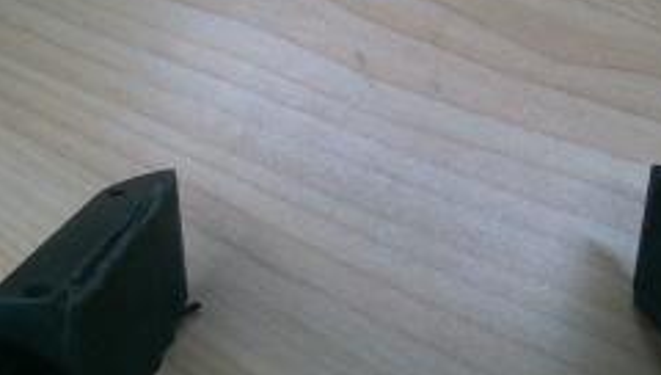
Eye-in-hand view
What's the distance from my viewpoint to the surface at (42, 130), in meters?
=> 0.121 m
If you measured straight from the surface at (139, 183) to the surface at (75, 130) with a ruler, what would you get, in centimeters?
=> 4.6 cm
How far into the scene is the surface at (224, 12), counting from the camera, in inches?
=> 5.2 in
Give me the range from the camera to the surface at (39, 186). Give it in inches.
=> 4.6 in
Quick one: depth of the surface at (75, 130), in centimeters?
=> 12.1 cm
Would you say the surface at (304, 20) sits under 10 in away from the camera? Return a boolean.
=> True
